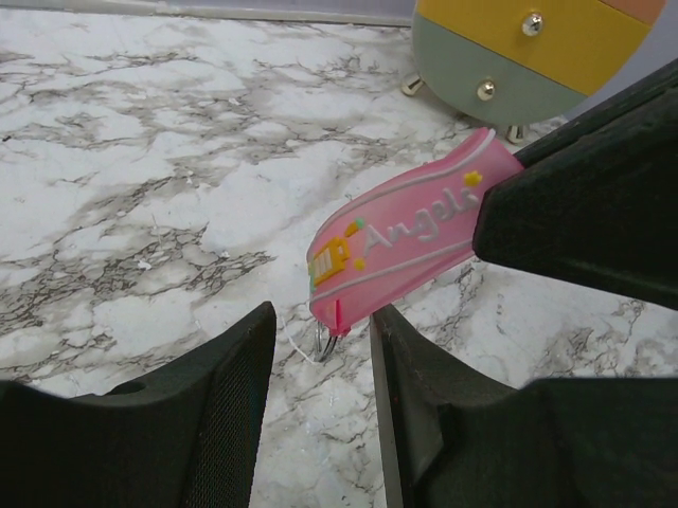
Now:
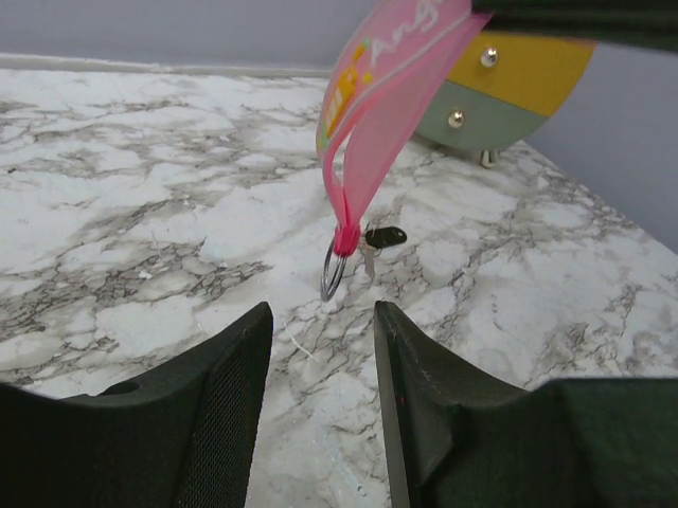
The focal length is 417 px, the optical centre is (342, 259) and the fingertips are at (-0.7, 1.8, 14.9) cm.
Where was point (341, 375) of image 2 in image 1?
[336, 380]
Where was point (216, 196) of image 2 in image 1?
[221, 173]
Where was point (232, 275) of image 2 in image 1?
[233, 267]
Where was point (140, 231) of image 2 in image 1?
[140, 213]
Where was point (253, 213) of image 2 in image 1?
[259, 194]
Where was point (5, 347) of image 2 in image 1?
[4, 343]
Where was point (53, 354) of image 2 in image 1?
[51, 351]
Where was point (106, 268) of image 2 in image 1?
[104, 256]
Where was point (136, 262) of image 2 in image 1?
[135, 250]
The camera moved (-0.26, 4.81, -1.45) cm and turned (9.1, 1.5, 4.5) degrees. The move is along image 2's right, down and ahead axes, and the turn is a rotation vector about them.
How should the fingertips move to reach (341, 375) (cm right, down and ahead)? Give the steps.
In image 1: (336, 380)
Lens distortion: small
Without the rotation = (336, 380) rotated by (-9.1, -1.5, -4.5) degrees = (337, 457)
Disparity in y = 457 - 375 = 82 px
Pixels from centre = 457 - 259 = 198 px
Depth = (focal length * move down - pixels from centre * move ahead) / disparity = (417 * 4.81 - 198 * (-1.45)) / 82 = (2005.77 - (-287.1)) / 82 = 2292.87 / 82 = 28.0 cm
Right of the camera = (x - centre x) * depth / focal length = (341 - 342) * 28.0 / 417 = -0.1 cm
Down from the camera = (y - centre y) * depth / focal length = (375 - 259) * 28.0 / 417 = 7.8 cm
From the fingertips = (right, down, depth) - fingertips = (-0.1, 7.8, 28.0) - (-0.7, 1.8, 14.9) = (0.6, 6.0, 13.1) cm
Between the fingers? no
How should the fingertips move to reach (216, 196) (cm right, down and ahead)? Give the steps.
In image 1: (221, 173)
Lens distortion: small
Without the rotation = (221, 173) rotated by (-9.1, -1.5, -4.5) degrees = (208, 250)
Disparity in y = 250 - 196 = 54 px
Pixels from centre = 250 - 259 = -9 px
Depth = (focal length * move down - pixels from centre * move ahead) / disparity = (417 * 4.81 - (-9) * (-1.45)) / 54 = (2005.77 - 13.05) / 54 = 1992.72 / 54 = 36.9 cm
Right of the camera ≈ -11.3 cm
Down from the camera ≈ -5.7 cm
From the fingertips = (right, down, depth) - fingertips = (-11.3, -5.7, 36.9) - (-0.7, 1.8, 14.9) = (-10.6, -7.5, 22.0) cm
Between the fingers? no
